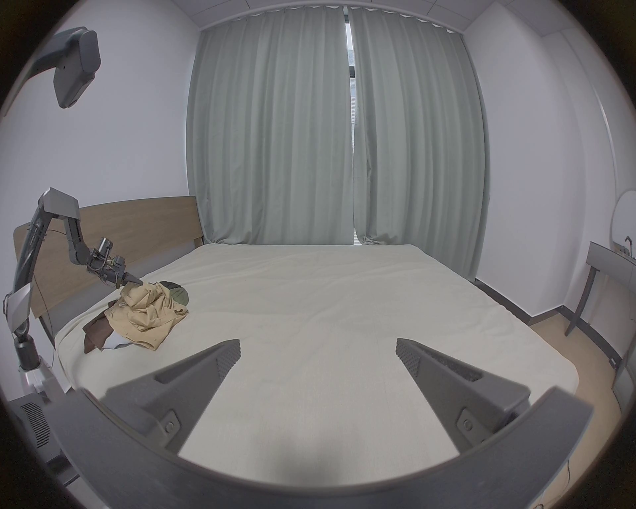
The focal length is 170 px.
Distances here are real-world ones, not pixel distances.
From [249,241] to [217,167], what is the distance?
74.4 centimetres

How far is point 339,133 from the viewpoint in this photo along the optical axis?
3.883 feet

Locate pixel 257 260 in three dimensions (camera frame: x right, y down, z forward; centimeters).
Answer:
(-39.7, 3.5, 108.9)

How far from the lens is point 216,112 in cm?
111.1

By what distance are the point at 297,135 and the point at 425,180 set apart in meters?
1.12

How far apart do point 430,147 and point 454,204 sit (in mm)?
531

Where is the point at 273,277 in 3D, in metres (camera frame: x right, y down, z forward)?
(-0.224, 0.113, 0.842)

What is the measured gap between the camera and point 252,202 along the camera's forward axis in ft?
4.55

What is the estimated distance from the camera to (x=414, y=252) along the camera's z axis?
1214mm

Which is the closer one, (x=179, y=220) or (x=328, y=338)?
(x=328, y=338)

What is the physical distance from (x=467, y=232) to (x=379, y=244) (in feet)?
2.88

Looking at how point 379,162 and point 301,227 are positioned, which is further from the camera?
point 301,227

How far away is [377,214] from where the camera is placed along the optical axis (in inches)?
53.20

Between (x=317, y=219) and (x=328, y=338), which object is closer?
(x=328, y=338)

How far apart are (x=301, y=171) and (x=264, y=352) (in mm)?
1283

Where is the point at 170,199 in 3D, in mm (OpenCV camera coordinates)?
(-1172, -437, 1071)

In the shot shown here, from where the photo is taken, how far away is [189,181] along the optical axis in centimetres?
130.3

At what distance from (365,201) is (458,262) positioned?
1098 millimetres

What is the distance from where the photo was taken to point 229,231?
1.48 metres

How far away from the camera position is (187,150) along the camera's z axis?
3.935ft

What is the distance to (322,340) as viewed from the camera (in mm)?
444
